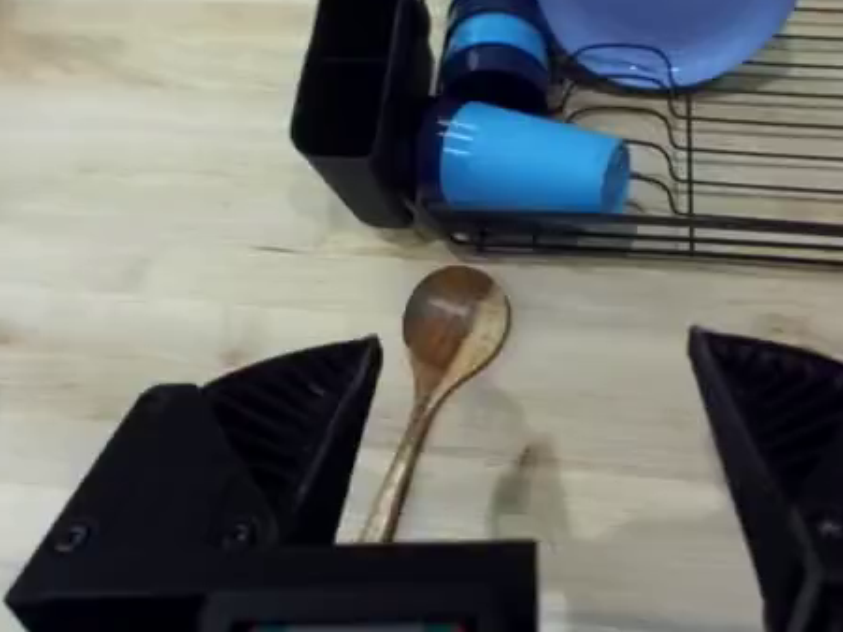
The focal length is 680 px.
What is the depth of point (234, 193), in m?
0.523
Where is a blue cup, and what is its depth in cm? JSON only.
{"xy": [507, 161], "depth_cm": 40.8}
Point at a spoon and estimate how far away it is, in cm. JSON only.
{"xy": [457, 307], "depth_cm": 46.2}
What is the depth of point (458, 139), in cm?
41.7
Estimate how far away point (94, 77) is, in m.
0.570
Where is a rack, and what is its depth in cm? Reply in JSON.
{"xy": [836, 161], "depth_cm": 50.7}
